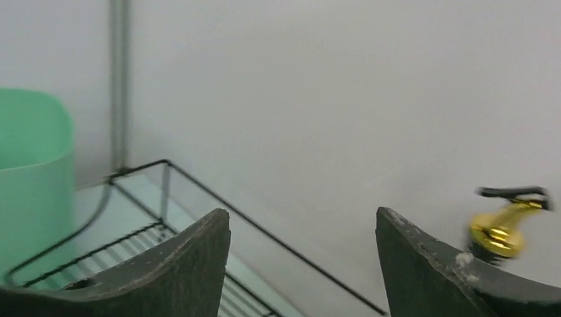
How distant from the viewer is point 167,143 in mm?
754

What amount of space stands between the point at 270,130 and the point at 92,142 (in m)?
0.471

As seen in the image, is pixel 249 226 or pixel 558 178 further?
pixel 249 226

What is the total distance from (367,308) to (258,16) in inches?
17.77

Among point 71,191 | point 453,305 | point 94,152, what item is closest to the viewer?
point 453,305

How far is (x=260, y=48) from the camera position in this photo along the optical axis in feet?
1.759

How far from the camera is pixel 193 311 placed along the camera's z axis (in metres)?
0.099

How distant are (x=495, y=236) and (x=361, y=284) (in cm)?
33.3

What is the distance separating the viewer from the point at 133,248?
25.90 inches

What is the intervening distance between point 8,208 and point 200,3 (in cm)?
38.9

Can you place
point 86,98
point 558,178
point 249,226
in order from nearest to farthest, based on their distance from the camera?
point 558,178, point 249,226, point 86,98

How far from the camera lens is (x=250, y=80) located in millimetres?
563

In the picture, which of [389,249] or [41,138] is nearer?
[389,249]

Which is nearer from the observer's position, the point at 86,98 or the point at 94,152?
the point at 86,98

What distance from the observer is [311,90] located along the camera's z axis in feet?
1.624

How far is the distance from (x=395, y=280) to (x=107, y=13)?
76.7cm

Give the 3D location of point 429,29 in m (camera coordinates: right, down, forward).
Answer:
(0.158, -0.137, 0.380)

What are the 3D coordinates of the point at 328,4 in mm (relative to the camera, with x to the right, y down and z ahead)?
(60, -187, 448)

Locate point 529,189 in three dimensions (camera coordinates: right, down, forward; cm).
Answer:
(15.0, 1.8, 20.8)

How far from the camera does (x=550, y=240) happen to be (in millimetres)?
349

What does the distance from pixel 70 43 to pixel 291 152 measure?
0.471m

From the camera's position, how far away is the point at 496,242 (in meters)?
0.215

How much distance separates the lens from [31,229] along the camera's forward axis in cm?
44.0
